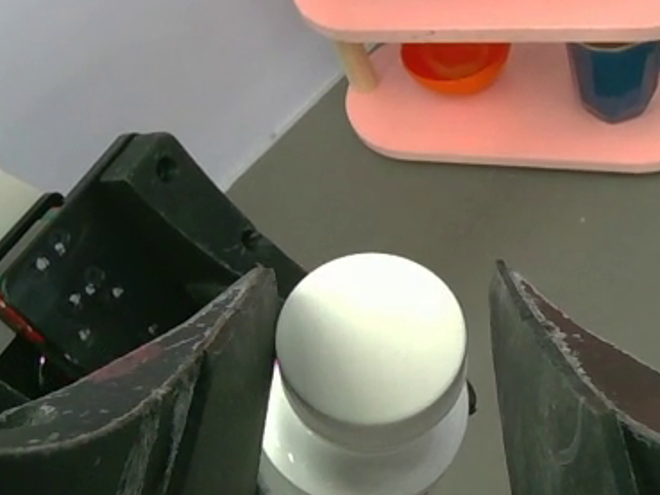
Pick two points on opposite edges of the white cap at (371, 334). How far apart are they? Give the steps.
Physical size ≈ 3.9 cm
Edge pixels: (371, 254), (371, 447)
Size in pixels = 447 − 254 = 193 px
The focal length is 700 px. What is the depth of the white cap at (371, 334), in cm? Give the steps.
Distance = focal length × physical size / size in pixels = 700 × 3.9 / 193 = 14.1 cm
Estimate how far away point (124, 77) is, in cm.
69.4
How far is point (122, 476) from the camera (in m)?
0.061
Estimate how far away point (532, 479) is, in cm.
10.2
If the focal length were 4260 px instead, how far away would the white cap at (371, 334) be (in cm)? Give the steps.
Distance = focal length × physical size / size in pixels = 4260 × 3.9 / 193 = 86.1 cm
